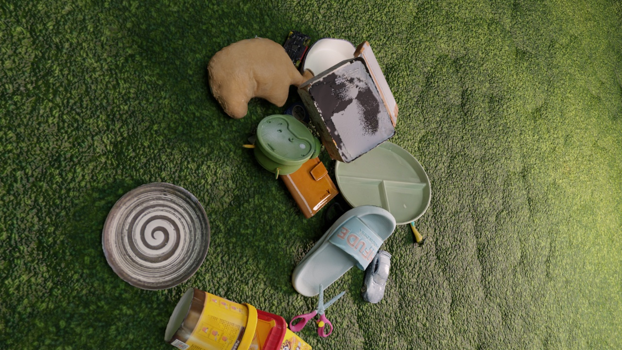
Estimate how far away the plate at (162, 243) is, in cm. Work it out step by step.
Edges: (102, 236), (210, 236)
Physical size parallel to the image plane ~ 18.3 cm
Size in the image = 210 - 102 = 108 px
Focal length ~ 450 px
Distance from the camera = focal length * physical size / size in the image = 450 * 18.3 / 108 = 76.2 cm
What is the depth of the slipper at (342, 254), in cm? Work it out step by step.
Edges: (382, 208), (304, 296)
Physical size parallel to the image plane ~ 23.4 cm
Size in the image = sqrt((382 - 304)**2 + (296 - 208)**2) = 118 px
Distance from the camera = focal length * physical size / size in the image = 450 * 23.4 / 118 = 89.2 cm
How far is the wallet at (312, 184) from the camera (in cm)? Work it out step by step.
Edges: (280, 174), (308, 218)
Physical size parallel to the image plane ~ 10.8 cm
Size in the image = sqrt((308 - 280)**2 + (218 - 174)**2) = 52 px
Distance from the camera = focal length * physical size / size in the image = 450 * 10.8 / 52 = 93.5 cm
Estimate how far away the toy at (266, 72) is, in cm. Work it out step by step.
Edges: (221, 108), (283, 47)
Physical size parallel to the image plane ~ 16.8 cm
Size in the image = sqrt((283 - 221)**2 + (108 - 47)**2) = 87 px
Distance from the camera = focal length * physical size / size in the image = 450 * 16.8 / 87 = 86.9 cm
